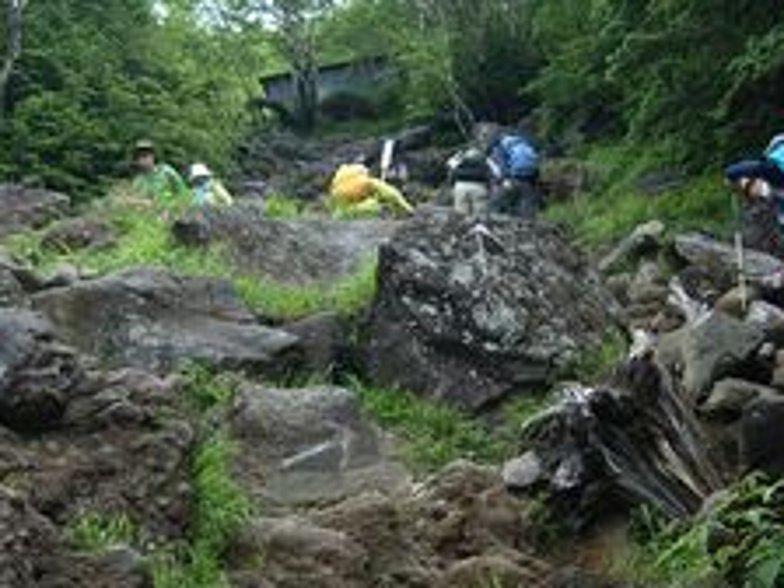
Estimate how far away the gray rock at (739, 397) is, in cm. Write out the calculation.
Opposite edges: (705, 418), (756, 382)
Actual size ~ 32.5 cm
Size in the image = sqrt((756 - 705)**2 + (418 - 382)**2) = 62 px
Focal length ~ 1400 px
Depth = focal length * actual size / size in the image = 1400 * 32.5 / 62 = 733.9 cm
